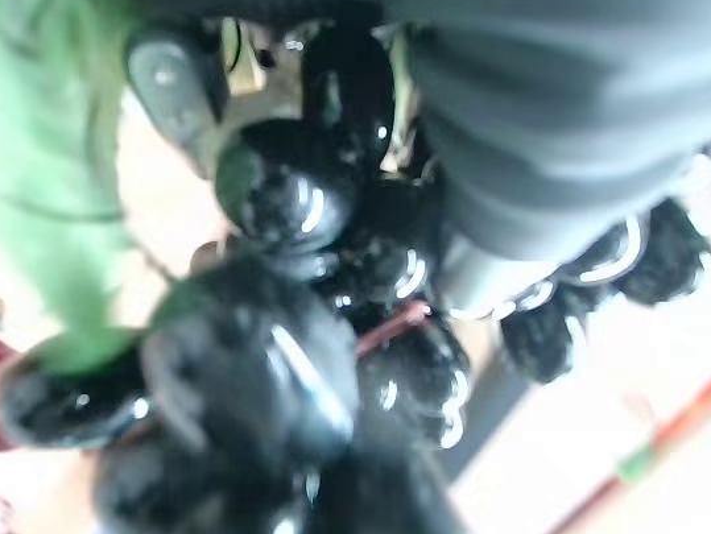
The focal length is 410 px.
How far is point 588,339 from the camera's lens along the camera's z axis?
0.110m

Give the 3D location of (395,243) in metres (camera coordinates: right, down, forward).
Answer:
(0.007, -0.004, 0.077)

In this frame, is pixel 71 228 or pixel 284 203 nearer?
pixel 284 203

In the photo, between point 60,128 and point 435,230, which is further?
point 60,128

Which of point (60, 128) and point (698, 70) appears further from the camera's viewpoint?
point (60, 128)

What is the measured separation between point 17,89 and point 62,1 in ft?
0.079

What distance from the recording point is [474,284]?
0.079m

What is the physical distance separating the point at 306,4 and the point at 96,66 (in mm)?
75

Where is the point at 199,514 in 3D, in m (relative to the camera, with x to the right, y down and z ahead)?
(-0.023, 0.037, 0.060)

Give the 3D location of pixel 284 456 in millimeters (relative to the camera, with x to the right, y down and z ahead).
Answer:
(-11, 29, 60)

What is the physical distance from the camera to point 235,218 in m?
0.074

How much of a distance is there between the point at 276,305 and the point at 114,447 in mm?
39

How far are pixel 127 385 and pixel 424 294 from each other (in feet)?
0.201

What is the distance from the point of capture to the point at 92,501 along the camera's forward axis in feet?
0.217

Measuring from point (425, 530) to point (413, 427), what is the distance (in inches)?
1.59

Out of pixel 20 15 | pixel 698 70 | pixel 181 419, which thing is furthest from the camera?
pixel 20 15

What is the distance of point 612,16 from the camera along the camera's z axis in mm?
41

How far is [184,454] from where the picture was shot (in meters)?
0.064

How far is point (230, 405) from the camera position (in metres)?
0.062

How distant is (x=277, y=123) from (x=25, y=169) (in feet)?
0.250

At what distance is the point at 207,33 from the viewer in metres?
0.083

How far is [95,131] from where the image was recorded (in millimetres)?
115

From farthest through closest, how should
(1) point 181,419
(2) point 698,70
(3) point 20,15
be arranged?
(3) point 20,15 > (1) point 181,419 > (2) point 698,70
